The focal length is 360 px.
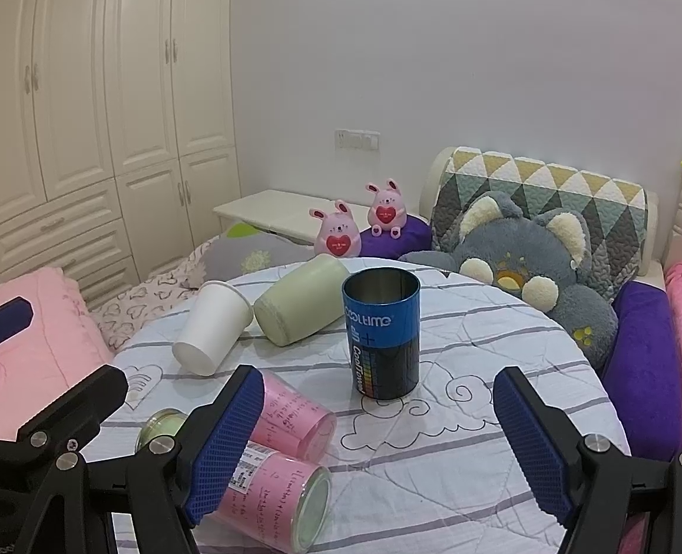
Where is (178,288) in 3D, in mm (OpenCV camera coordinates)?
(-680, 48, 1408)

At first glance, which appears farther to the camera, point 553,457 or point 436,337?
point 436,337

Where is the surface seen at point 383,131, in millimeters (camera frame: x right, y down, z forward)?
(162, -590, 1386)

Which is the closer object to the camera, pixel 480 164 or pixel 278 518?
pixel 278 518

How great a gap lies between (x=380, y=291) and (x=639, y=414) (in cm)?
48.0

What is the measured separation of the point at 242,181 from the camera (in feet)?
7.123

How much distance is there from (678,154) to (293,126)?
165.5cm

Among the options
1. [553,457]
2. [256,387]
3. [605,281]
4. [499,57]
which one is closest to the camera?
[553,457]

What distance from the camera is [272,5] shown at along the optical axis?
1466mm

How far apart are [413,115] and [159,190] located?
139.9 cm

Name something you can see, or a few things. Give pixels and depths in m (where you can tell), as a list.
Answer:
- grey plush cat (525,251): 0.836 m
- white paper cup (211,326): 0.360 m
- striped quilted cloth (443,493): 0.229 m
- clear pink-and-green cup (278,501)
- white wardrobe (60,80)
- pink cup (293,422): 0.245 m

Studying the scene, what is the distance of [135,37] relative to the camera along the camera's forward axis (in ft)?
4.457

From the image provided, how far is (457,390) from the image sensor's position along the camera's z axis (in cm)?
32.5

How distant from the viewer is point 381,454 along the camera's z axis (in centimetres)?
26.9

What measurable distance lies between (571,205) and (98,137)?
2.033 m

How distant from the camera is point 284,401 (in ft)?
0.844

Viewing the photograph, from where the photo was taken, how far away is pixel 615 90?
74.5cm

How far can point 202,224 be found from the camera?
208.3 cm
